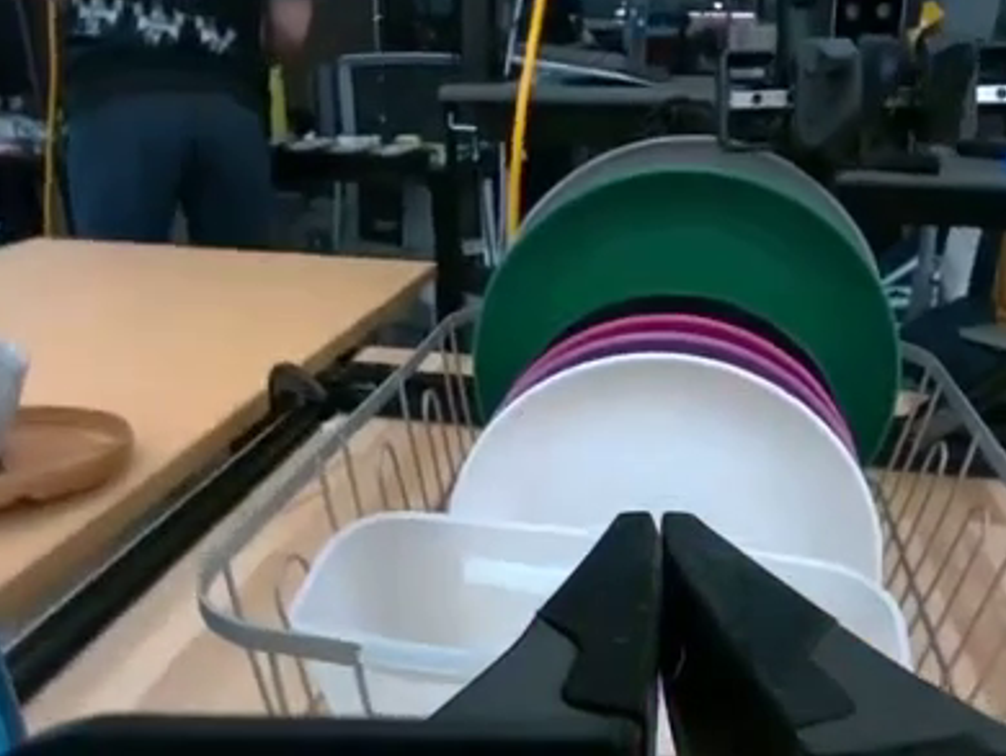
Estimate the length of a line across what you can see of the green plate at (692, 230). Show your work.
Real size ≈ 22.5 cm
Edge pixels: (498, 270), (889, 319)
Apparent size = sqrt((889 - 498)^2 + (319 - 270)^2) = 394 px
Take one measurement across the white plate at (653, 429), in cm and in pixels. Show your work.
Real size ≈ 16.3 cm
Edge pixels: (491, 423), (865, 483)
Apparent size = sqrt((865 - 491)^2 + (483 - 423)^2) = 379 px
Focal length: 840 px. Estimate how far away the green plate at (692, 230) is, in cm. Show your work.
Distance = focal length * real size / apparent size = 840 * 22.5 / 394 = 48.0 cm
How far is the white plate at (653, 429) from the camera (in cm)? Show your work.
Distance = focal length * real size / apparent size = 840 * 16.3 / 379 = 36.1 cm
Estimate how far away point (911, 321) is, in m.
1.645
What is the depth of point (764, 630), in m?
0.071
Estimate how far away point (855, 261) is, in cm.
46.1
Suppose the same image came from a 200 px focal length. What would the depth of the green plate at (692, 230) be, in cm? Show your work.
Distance = focal length * real size / apparent size = 200 * 22.5 / 394 = 11.4 cm
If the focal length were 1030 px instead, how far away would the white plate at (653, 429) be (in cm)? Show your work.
Distance = focal length * real size / apparent size = 1030 * 16.3 / 379 = 44.3 cm
